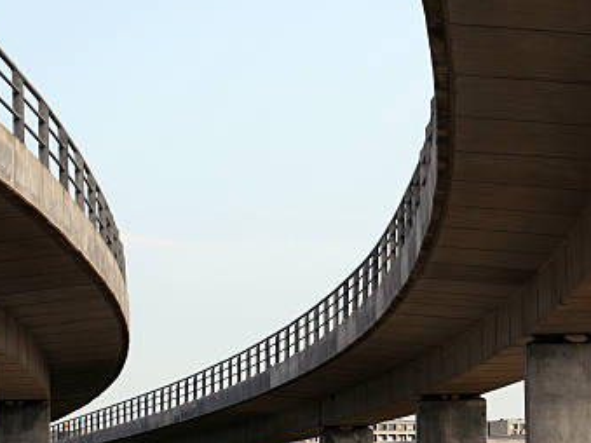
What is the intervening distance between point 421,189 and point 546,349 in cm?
573

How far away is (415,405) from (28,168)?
25.6 m

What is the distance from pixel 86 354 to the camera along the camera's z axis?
40556mm

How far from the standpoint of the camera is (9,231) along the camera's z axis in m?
22.6

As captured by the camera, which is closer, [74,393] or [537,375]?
[537,375]

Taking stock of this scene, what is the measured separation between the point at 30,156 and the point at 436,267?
7822 mm

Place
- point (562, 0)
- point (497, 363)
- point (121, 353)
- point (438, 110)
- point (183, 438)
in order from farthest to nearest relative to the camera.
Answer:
point (183, 438) > point (121, 353) > point (497, 363) > point (438, 110) > point (562, 0)

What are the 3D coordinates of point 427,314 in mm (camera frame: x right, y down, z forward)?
(2674, 1882, 31745)

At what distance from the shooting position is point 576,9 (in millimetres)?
13061

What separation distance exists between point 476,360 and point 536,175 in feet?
48.5

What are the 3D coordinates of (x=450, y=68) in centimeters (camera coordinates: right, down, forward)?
(144, -142, 1464)

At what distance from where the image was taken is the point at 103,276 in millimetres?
28447

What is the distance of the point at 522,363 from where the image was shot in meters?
34.2

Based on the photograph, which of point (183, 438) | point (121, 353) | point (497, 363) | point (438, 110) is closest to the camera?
point (438, 110)

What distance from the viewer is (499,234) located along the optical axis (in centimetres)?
2319

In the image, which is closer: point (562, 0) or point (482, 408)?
point (562, 0)

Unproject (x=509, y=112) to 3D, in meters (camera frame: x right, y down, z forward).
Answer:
(2.22, -1.13, 16.28)

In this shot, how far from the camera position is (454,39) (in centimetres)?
1384

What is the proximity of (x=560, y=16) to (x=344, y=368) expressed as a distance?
30456mm

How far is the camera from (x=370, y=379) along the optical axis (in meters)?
46.1

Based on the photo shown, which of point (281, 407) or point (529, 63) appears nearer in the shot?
point (529, 63)

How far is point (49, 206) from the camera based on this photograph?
2222cm

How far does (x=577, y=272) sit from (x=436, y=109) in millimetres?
7366
